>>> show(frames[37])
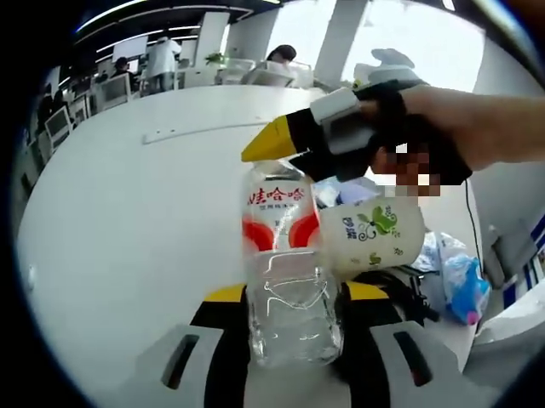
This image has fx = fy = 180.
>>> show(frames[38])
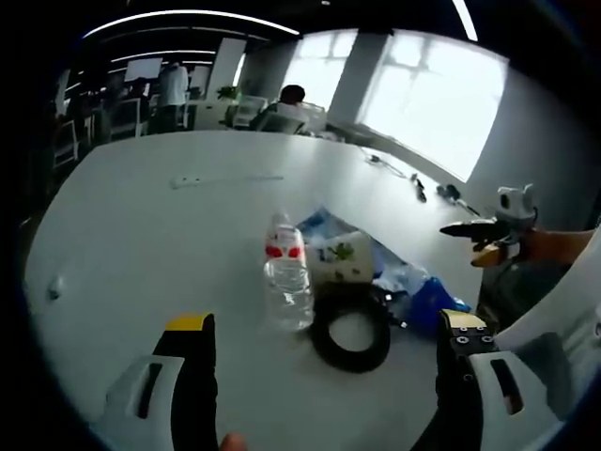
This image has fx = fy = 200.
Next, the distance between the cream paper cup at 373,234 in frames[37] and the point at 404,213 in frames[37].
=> 31 millimetres
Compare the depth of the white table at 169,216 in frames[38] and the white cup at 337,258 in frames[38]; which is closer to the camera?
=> the white cup
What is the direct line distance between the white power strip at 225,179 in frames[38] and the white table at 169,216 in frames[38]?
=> 192 millimetres
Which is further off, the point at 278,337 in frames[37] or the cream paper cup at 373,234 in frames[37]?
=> the cream paper cup at 373,234 in frames[37]
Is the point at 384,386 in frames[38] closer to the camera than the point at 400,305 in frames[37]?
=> no
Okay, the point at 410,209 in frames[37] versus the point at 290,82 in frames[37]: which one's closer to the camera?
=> the point at 410,209 in frames[37]
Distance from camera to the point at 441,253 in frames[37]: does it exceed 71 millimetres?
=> yes
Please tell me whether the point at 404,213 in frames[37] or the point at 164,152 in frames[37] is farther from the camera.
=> the point at 164,152 in frames[37]
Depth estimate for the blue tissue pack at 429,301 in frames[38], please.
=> 233 millimetres
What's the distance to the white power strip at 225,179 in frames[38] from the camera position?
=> 434 millimetres
